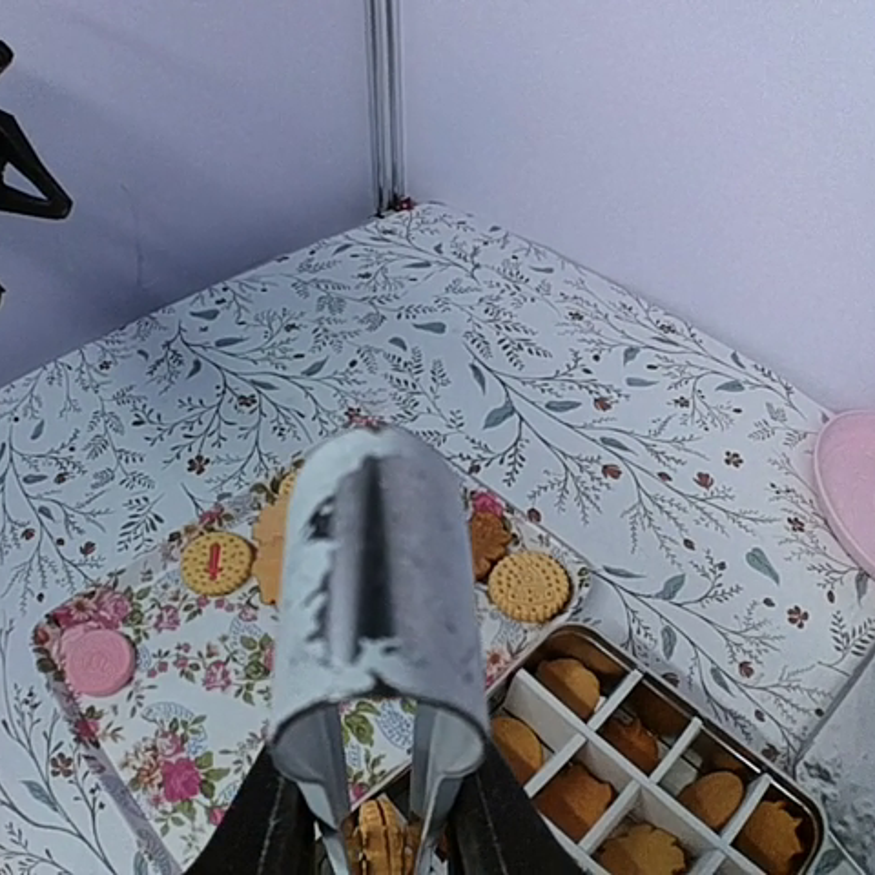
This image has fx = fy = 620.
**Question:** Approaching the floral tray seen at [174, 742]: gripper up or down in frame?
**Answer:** Down

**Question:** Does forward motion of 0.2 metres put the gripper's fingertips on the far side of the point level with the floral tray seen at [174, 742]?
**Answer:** Yes

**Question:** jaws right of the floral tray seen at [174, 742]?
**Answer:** Yes

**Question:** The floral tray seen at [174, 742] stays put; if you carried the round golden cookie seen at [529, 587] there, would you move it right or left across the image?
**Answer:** Left

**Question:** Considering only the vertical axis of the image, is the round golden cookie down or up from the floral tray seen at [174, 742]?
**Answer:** Up

